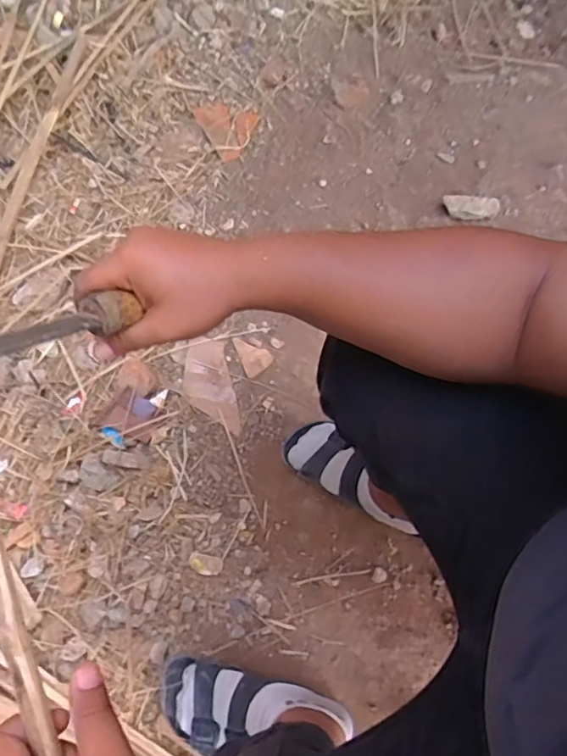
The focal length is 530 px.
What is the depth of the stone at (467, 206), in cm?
98.2
